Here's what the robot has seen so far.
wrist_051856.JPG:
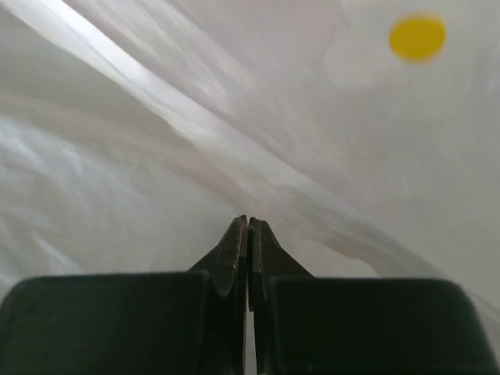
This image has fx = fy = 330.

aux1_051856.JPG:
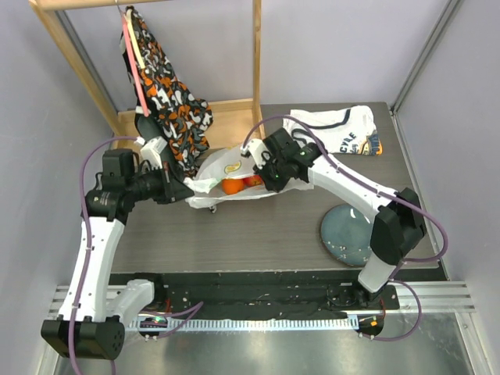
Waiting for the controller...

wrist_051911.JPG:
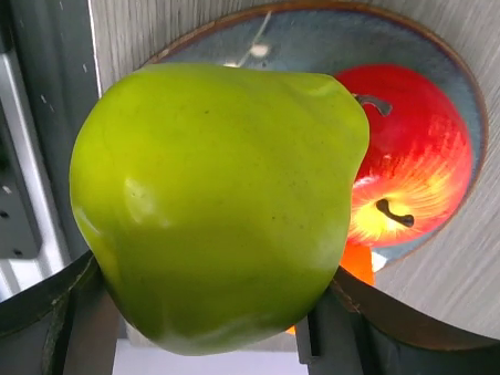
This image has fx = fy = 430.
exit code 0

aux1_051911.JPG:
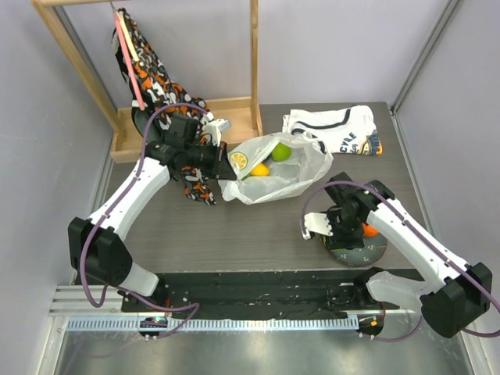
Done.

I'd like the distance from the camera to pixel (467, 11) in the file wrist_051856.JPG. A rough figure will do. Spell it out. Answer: Nine inches.
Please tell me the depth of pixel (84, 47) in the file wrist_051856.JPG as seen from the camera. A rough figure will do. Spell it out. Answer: Ten inches.
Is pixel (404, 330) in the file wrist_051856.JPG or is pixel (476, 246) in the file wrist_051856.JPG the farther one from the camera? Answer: Pixel (476, 246) in the file wrist_051856.JPG.
